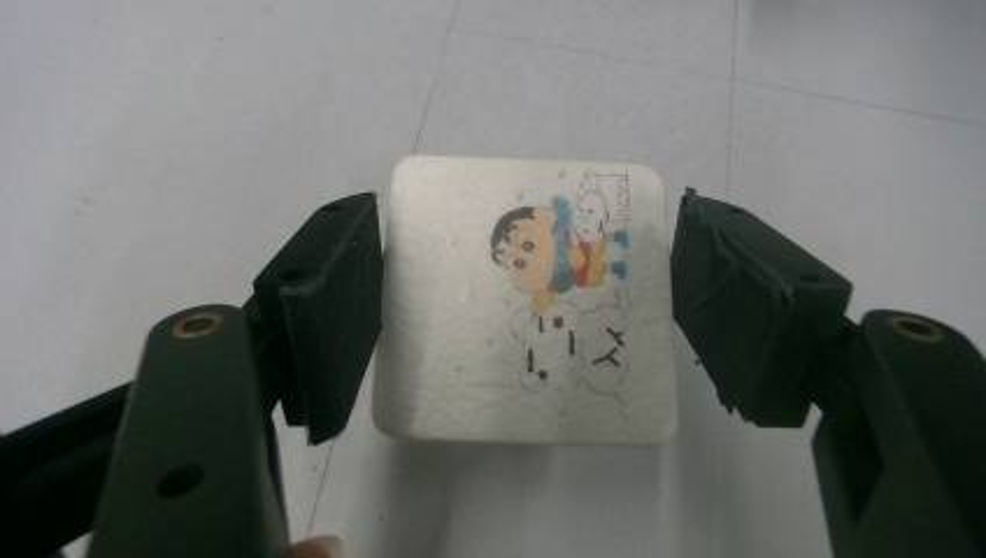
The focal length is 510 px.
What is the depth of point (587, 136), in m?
0.152
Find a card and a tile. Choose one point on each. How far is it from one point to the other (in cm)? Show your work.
Card: at (524, 349), depth ≈ 8.7 cm
Tile: at (884, 52), depth ≈ 16.7 cm
Difference in the image plane ≈ 15.3 cm
Depth difference = 16.7 - 8.7 = 8.0 cm
Total distance = sqrt(difference in the image plane^2 + depth difference^2) = sqrt(15.3^2 + 8.0^2) = 17.3 cm
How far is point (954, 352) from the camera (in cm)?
6.2
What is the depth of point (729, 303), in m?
0.079
